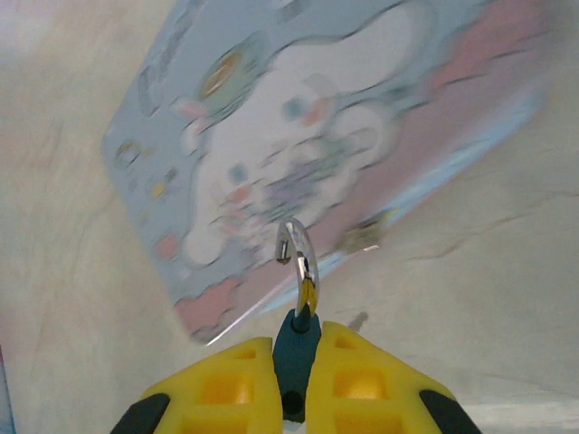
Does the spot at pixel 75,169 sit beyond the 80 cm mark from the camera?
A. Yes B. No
B.
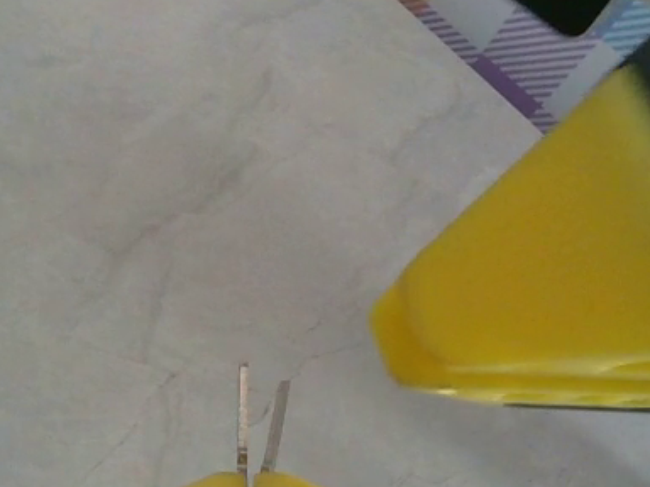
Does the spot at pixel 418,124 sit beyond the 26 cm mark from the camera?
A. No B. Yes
B.
